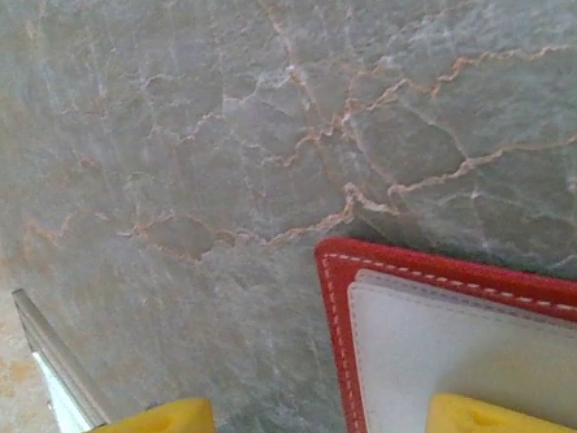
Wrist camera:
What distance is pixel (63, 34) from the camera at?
About 20.3 cm.

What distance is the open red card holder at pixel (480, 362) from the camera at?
About 8.9 cm.

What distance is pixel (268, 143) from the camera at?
About 12.4 cm.

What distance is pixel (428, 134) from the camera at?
About 8.8 cm.

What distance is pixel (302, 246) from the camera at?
About 12.7 cm.

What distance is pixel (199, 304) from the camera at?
About 18.8 cm.

